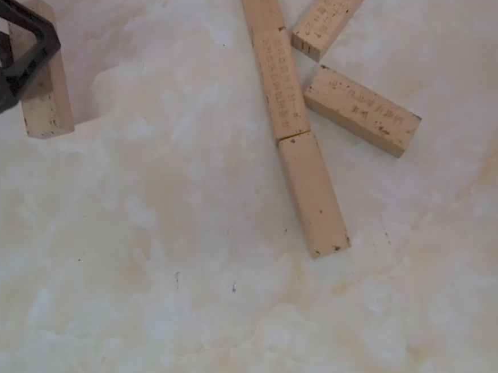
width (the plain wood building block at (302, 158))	26 mm
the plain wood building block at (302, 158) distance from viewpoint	249 mm
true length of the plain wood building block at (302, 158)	75 mm
